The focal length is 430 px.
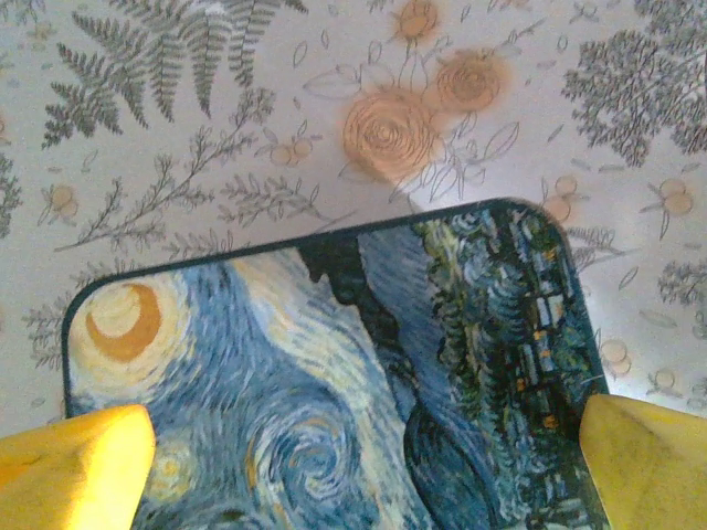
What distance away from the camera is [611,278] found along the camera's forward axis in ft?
0.56

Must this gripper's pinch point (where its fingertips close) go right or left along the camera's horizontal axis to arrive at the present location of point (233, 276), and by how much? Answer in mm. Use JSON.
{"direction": "left", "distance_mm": 32}

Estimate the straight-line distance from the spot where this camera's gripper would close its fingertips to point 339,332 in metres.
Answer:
0.02

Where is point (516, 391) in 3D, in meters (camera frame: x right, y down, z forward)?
(0.036, 0.028, 0.097)

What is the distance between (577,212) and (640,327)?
2.01 inches

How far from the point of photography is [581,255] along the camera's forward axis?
17.3 centimetres

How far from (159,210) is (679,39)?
239 mm

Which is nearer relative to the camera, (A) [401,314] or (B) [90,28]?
(A) [401,314]

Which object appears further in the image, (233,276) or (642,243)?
(642,243)

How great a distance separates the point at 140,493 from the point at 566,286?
10.5cm

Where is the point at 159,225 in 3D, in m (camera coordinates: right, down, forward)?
(-0.089, -0.018, 0.192)

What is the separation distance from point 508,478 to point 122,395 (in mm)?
93

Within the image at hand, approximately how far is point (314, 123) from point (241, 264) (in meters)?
0.11

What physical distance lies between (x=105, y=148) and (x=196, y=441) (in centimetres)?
16.0

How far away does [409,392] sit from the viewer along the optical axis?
0.10 metres

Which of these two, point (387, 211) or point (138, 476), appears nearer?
point (138, 476)

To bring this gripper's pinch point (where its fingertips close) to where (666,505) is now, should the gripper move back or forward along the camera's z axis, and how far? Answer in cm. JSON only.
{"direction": "back", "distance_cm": 2.4}

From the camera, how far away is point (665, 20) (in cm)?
18.5

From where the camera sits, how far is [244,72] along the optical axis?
20.0 cm

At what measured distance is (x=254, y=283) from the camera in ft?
0.35

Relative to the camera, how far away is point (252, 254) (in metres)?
0.11

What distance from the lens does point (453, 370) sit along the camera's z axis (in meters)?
0.10

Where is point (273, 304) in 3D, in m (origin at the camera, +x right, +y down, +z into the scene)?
(-0.020, 0.009, 0.105)

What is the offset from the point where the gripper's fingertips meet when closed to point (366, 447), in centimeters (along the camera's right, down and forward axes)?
(0.0, 0.7, 0.4)

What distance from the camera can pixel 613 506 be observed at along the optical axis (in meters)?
0.08
